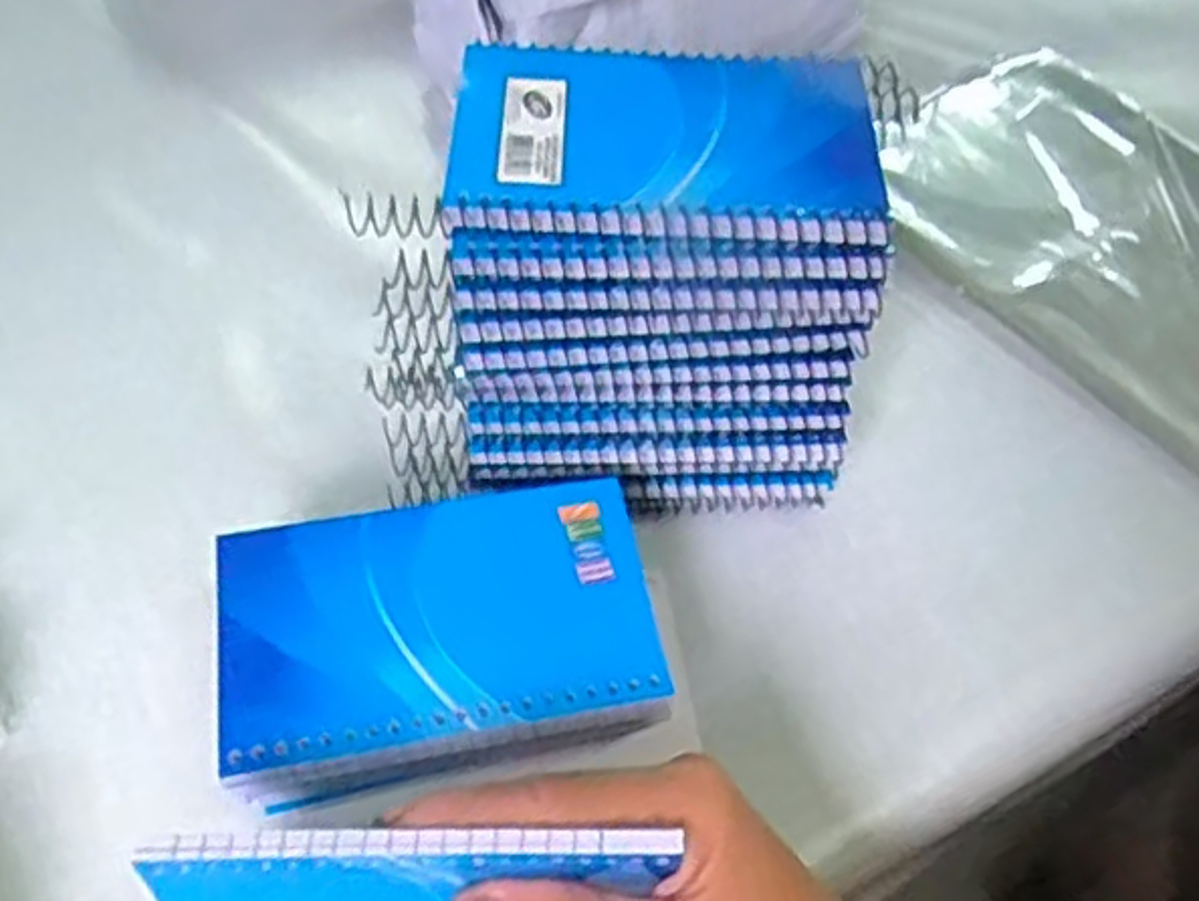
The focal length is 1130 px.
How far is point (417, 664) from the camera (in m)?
0.341
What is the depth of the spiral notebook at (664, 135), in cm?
34.9
